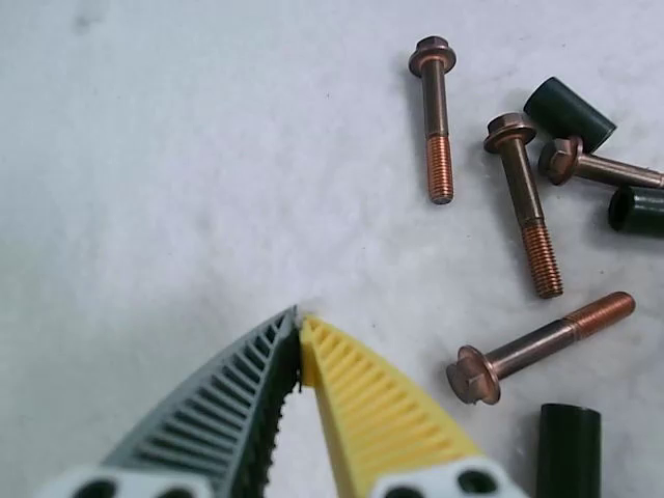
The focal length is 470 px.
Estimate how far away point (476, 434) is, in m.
0.151
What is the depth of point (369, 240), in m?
0.173
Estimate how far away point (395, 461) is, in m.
0.081
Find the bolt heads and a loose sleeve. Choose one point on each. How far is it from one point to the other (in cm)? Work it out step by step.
Bolt heads: pixel (561, 162), depth ≈ 17.6 cm
Loose sleeve: pixel (638, 208), depth ≈ 16.6 cm
Difference across the image ≈ 2.9 cm
Depth difference = 17.6 - 16.6 = 1.0 cm
Distance = √(difference across the image² + depth difference²) = √(2.9² + 1.0²) = 3.1 cm
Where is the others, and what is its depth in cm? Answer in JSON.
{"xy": [436, 118], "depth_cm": 18.3}
